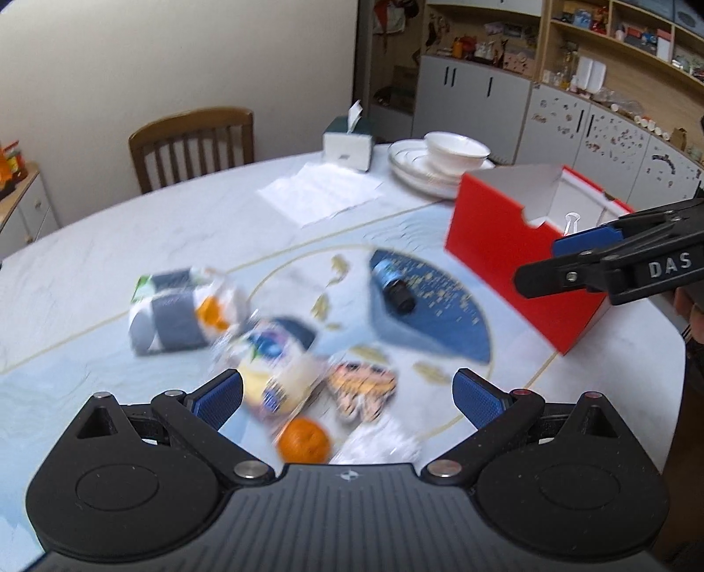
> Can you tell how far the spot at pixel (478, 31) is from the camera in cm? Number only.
183.7
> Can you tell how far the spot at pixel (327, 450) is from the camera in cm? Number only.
20.0
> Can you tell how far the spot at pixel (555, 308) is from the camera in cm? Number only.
28.5
